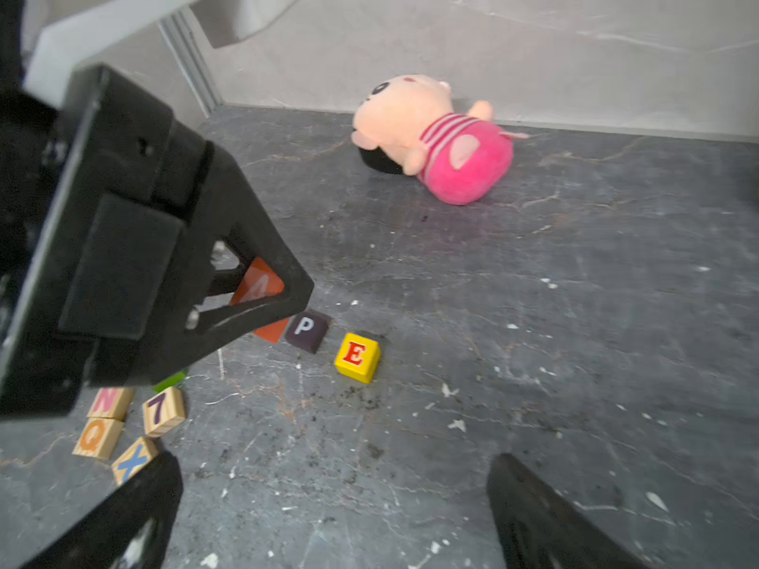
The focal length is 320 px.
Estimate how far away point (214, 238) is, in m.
0.092
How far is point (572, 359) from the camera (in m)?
0.239
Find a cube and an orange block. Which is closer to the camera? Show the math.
Cube: pixel (306, 330), depth ≈ 29.2 cm
Orange block: pixel (262, 283), depth ≈ 14.4 cm
Comparison: 14.4 < 29.2
Answer: orange block
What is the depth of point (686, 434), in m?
0.201
